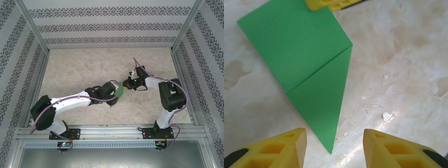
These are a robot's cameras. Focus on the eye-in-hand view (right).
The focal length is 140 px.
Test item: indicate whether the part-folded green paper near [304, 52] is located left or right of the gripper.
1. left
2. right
1
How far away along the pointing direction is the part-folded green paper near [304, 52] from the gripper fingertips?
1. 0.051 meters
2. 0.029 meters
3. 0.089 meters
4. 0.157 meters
3
